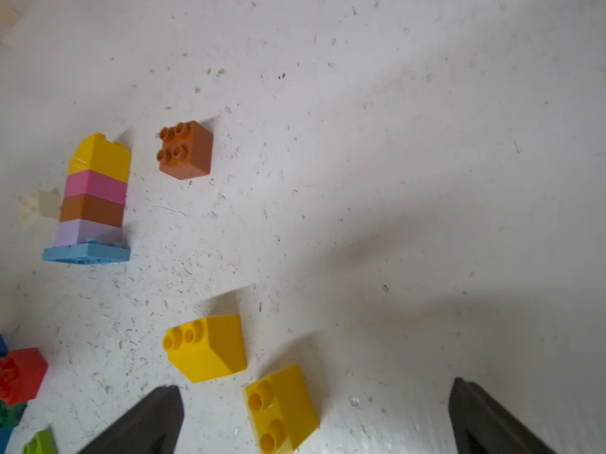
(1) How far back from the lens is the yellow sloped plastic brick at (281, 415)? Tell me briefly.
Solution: Close to 12.7 centimeters.
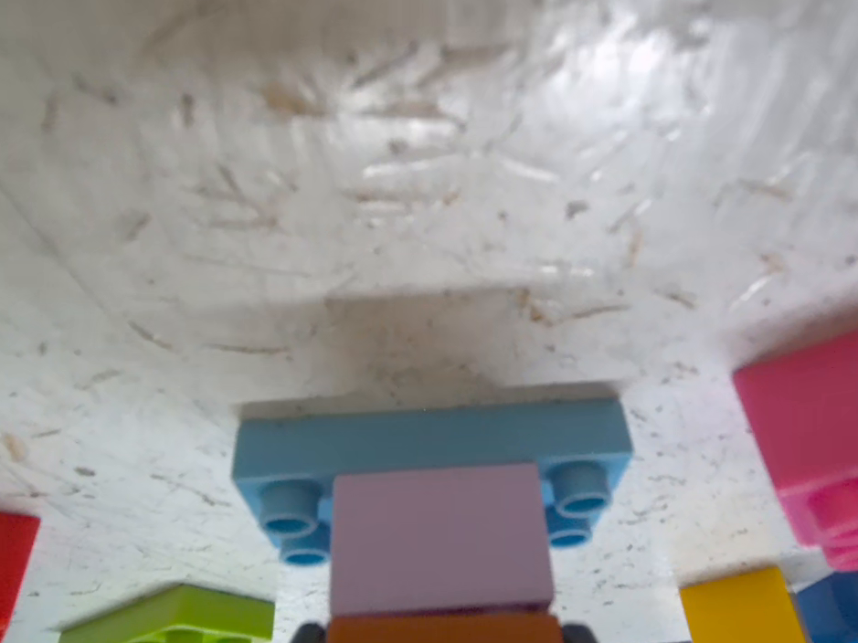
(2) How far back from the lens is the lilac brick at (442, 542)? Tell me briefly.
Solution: Close to 8.6 centimeters.
